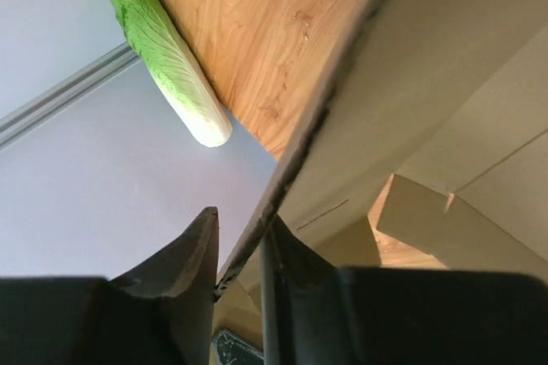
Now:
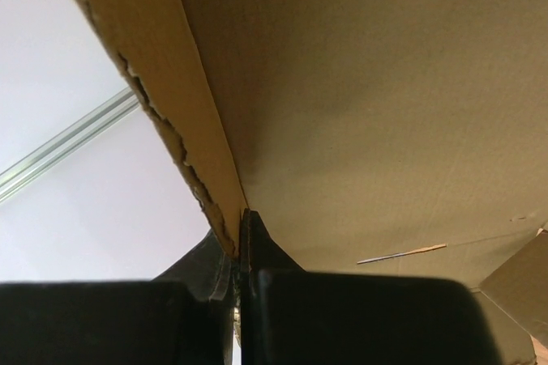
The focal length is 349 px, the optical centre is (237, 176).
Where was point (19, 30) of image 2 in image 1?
out of view
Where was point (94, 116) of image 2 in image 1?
[15, 114]
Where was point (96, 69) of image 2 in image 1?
[22, 59]
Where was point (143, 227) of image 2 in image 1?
[77, 226]
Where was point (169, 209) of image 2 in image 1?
[105, 205]
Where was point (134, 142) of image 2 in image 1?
[61, 140]
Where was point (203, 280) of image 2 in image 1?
on the gripper
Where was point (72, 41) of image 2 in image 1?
[0, 23]
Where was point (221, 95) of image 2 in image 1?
out of view
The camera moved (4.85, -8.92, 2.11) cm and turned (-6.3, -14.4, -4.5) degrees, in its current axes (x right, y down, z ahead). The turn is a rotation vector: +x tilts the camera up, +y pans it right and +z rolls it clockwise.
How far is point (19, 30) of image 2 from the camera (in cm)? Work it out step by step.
Same point in image 1: out of view, so can't triangulate
Depth ≈ 39.4 cm
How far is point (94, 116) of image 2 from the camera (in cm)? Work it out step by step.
Same point in image 1: (15, 114)
Lens distortion: small
Without the rotation = (15, 114) rotated by (6.3, 14.4, 4.5) degrees = (125, 70)
Disparity in y = 70 - 116 = -46 px
Pixels from centre = 70 - 176 = -106 px
Depth = (focal length × move down - pixels from centre × move ahead) / disparity = (349 × (-8.92) - (-106) × 2.11) / (-46) = (-3113.08 - (-223.66)) / (-46) = -2889.42 / (-46) = 62.8 cm
